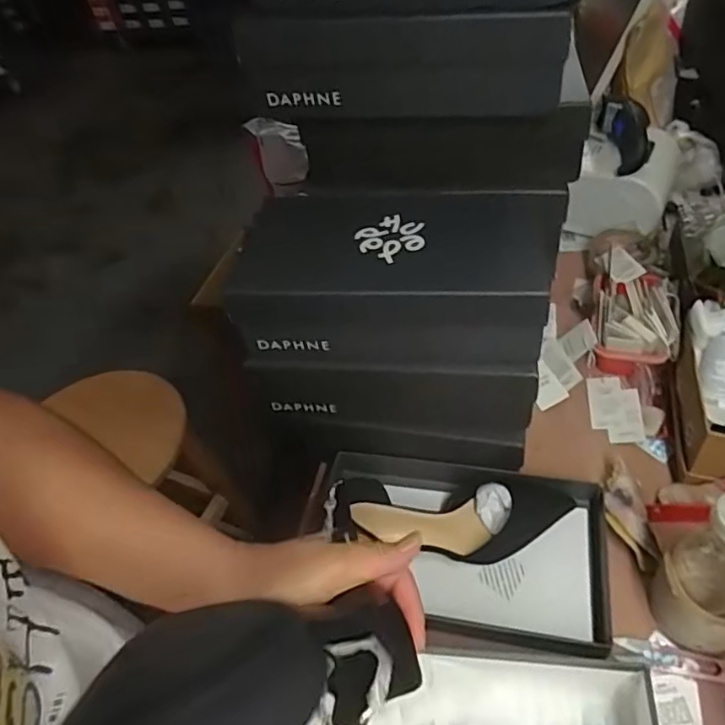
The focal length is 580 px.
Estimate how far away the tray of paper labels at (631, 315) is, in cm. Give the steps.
Endpoints: (612, 245), (612, 369)
Actual size ≈ 17.2 cm
Size in pixels = 369 - 245 = 124 px
Depth = focal length · actual size / size in pixels = 580 · 17.2 / 124 = 80.5 cm
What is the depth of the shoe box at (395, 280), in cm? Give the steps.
Endpoints: (227, 282), (552, 282)
Actual size ≈ 34.6 cm
Size in pixels = 552 - 227 = 325 px
Depth = focal length · actual size / size in pixels = 580 · 34.6 / 325 = 61.7 cm
